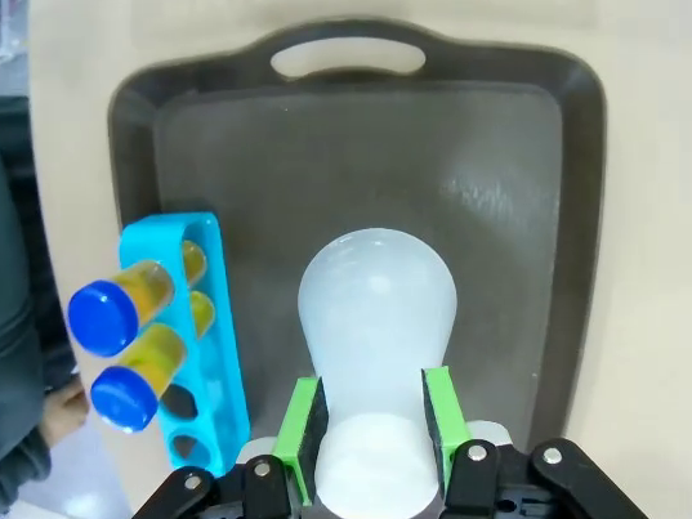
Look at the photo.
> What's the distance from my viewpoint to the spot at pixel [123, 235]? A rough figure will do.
9 in
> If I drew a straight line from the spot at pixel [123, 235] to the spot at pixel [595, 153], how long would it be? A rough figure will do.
11 in
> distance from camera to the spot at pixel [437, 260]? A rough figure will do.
9 in
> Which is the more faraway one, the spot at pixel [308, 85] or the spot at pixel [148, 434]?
the spot at pixel [148, 434]
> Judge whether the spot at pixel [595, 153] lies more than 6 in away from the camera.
yes
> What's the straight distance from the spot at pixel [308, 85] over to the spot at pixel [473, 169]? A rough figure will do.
4 in
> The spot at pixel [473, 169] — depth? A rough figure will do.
10 in
